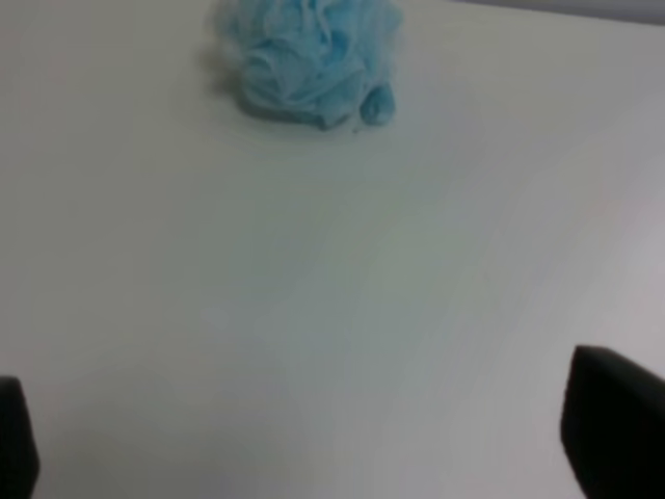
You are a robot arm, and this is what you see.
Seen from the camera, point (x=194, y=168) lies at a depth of 19.9 inches.
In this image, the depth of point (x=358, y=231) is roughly 18.3 inches.
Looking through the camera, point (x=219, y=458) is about 14.6 inches away.
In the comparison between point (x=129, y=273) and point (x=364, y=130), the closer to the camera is point (x=129, y=273).
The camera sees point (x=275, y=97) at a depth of 19.9 inches.
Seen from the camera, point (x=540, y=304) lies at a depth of 16.8 inches.
